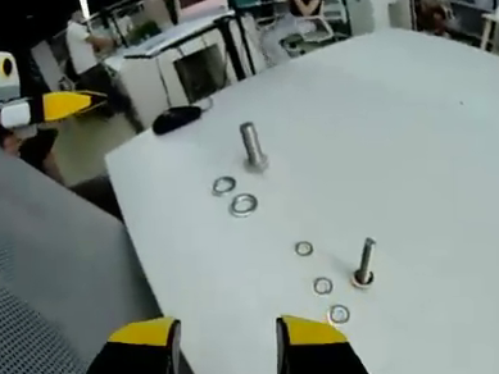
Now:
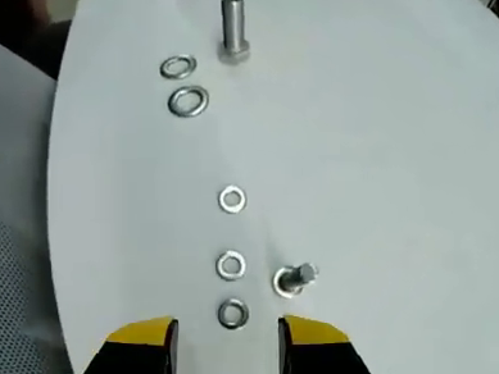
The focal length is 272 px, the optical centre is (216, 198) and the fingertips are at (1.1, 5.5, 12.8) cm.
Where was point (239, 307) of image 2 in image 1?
[342, 307]
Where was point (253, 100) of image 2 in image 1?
[286, 189]
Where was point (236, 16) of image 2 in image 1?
[252, 137]
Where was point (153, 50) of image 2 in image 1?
[196, 180]
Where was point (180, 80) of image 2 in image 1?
[229, 193]
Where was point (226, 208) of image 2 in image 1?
[301, 254]
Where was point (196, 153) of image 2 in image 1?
[265, 233]
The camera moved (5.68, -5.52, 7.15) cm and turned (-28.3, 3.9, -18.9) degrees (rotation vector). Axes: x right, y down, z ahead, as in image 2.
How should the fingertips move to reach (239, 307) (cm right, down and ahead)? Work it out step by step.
Same point in image 1: (342, 307)
Lens distortion: too large to triangulate
Depth ≈ 15.9 cm
Right of the camera ≈ 1.4 cm
Down from the camera ≈ 6.8 cm
Offset = (right, down, depth) − fingertips = (1.4, 6.8, 15.9) − (1.1, 5.5, 12.8) = (0.3, 1.3, 3.1) cm
Between the fingers? no
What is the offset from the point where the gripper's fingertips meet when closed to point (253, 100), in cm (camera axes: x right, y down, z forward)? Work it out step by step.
Same point in image 1: (286, 189)
Lens distortion: small
Without the rotation = (286, 189) rotated by (28.3, -3.9, 18.9) degrees = (297, 69)
Parallax in x = 297 − 253 = 44 px
Pixels from centre = 297 − 216 = 81 px
Depth = (focal length × move right − pixels from centre × move ahead) / parallax = (272 × 5.68 − 81 × 7.15) / 44 = (1544.96 − 579.15) / 44 = 965.81 / 44 = 22.0 cm
Right of the camera ≈ 3.1 cm
Down from the camera ≈ -8.4 cm
Offset = (right, down, depth) − fingertips = (3.1, -8.4, 22.0) − (1.1, 5.5, 12.8) = (2.0, -13.9, 9.2) cm
Between the fingers? no
